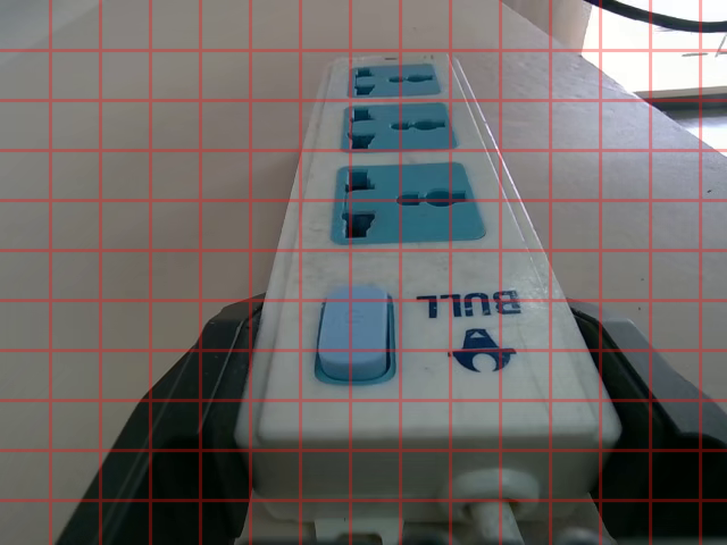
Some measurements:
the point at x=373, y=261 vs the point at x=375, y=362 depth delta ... 2 centimetres.
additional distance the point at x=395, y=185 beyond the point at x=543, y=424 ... 5 centimetres.
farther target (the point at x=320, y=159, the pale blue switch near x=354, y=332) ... The point at x=320, y=159.
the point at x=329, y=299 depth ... 8 centimetres.
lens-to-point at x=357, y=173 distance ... 12 centimetres.
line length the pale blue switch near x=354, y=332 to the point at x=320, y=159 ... 7 centimetres.
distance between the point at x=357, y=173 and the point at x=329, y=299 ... 5 centimetres.
